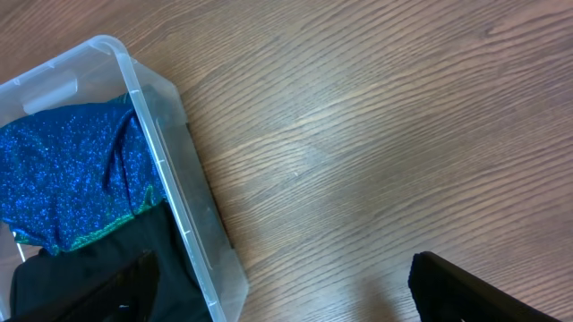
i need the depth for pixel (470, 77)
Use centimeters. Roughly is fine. It's 38 centimeters away.
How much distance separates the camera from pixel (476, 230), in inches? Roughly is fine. Its depth is about 15 inches.
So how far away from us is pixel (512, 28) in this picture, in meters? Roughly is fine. Approximately 0.36 meters.
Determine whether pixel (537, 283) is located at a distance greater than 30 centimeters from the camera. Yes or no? yes
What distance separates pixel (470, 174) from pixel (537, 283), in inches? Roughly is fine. It's about 6 inches.
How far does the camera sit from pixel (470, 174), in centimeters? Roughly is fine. It's 38 centimeters away.
